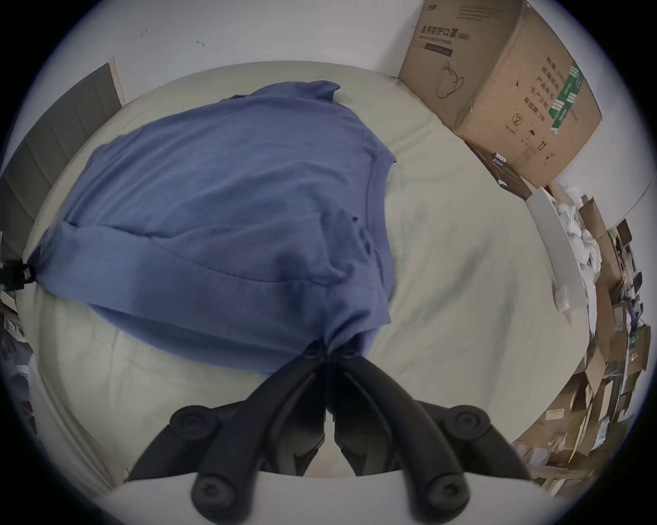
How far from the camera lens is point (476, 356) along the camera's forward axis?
0.131 m

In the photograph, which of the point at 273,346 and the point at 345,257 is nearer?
the point at 273,346

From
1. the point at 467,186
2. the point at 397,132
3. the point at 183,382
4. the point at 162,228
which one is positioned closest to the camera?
the point at 183,382

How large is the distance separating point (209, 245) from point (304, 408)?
12.9 cm

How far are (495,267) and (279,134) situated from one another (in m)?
0.311

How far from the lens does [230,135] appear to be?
199mm

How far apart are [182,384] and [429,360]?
189mm

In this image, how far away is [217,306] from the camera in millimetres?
118

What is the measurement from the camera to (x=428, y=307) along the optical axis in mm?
145

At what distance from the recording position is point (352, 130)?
226 millimetres

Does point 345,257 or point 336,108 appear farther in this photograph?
point 336,108

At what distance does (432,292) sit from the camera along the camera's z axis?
5.96 inches

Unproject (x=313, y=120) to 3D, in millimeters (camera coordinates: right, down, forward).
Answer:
(-21, -201, 227)

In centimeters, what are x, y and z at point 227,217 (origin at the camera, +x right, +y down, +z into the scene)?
(-8.5, -3.8, 14.7)

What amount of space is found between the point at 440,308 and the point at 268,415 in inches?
6.03

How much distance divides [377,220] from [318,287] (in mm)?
85

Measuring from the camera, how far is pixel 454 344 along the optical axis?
134 mm

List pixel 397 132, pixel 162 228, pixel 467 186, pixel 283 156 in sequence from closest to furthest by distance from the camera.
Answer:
pixel 162 228 < pixel 283 156 < pixel 467 186 < pixel 397 132

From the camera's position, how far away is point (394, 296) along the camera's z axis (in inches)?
5.72

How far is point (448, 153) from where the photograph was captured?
268mm

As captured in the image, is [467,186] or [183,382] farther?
[467,186]

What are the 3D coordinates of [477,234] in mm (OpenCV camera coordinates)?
(182, -34, 191)

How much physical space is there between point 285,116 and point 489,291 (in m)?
0.343
